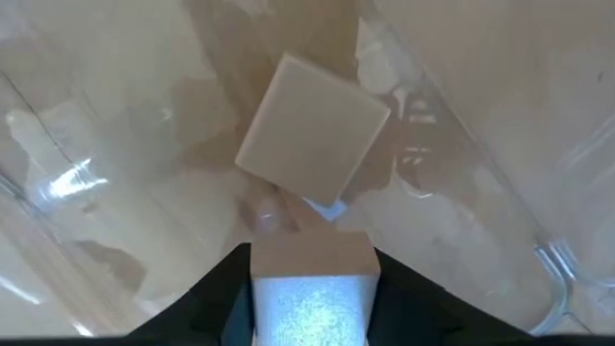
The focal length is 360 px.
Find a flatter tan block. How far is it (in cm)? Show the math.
Position in the image: (320, 119)
Endpoints: (286, 189), (339, 79)
Apparent size = sqrt((339 - 286)**2 + (189 - 79)**2) = 122 px
True size ~ 3.6 cm
Distance = focal length * true size / apparent size = 360 * 3.6 / 122 = 10.6 cm
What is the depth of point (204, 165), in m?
0.13
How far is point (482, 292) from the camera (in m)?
0.13
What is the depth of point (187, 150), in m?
0.13
